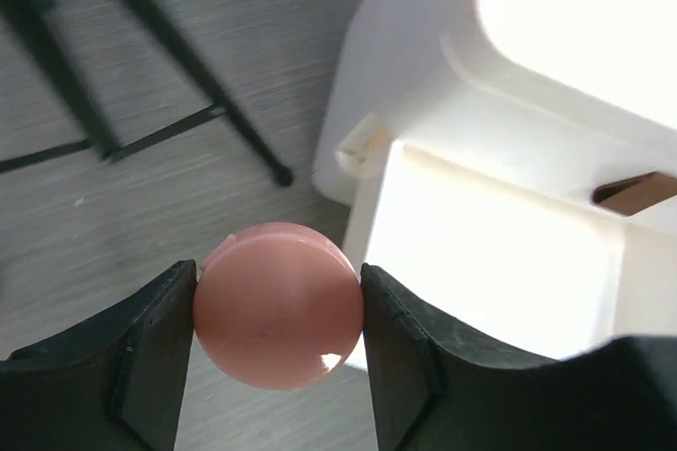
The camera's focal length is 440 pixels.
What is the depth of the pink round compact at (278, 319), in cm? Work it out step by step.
Actual size ~ 5.2 cm
Edges: (278, 223), (278, 388)
Size in the image = 388 - 223 = 165 px
Distance from the camera = focal length * actual size / size in the image = 440 * 5.2 / 165 = 13.9 cm
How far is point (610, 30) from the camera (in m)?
0.172
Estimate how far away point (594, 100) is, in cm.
16.9
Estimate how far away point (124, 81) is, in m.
0.383
